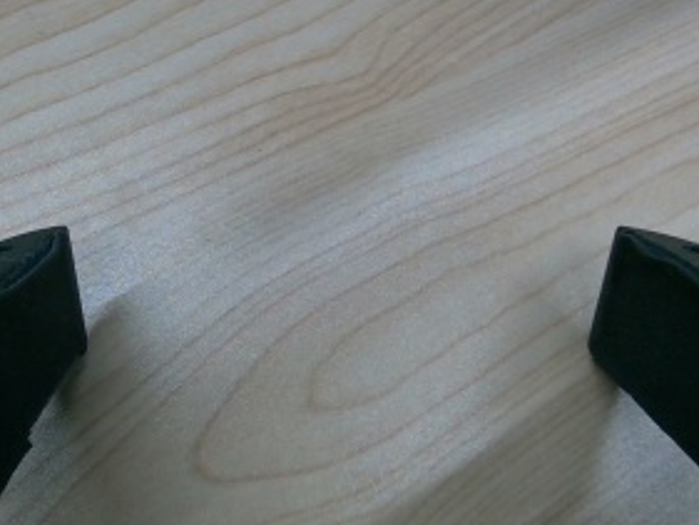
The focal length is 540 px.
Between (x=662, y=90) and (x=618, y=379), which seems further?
(x=662, y=90)

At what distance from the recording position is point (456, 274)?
0.111 metres

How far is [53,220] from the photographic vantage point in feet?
0.356

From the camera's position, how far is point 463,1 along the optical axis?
0.138 meters

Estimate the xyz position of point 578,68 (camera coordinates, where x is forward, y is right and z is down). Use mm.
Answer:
(134, 54, -46)

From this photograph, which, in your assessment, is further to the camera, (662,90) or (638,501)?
(662,90)

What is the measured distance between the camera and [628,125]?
0.128 meters

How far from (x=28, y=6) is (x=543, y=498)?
15.2cm

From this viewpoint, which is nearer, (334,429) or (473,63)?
(334,429)

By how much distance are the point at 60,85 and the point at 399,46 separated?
0.259 ft

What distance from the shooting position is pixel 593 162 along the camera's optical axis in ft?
0.407

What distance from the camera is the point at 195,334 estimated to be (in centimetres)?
10.1

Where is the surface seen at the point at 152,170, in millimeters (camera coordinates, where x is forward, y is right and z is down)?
(112, -42, -20)

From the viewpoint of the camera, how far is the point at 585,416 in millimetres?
103

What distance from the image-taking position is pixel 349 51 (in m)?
0.128

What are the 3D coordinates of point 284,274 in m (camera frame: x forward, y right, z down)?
(0.107, -0.013, 0.002)

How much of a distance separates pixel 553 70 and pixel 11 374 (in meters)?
0.128

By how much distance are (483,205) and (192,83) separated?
0.070m

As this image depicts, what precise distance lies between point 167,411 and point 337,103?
75 millimetres

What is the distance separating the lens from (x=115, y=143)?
11.3 centimetres
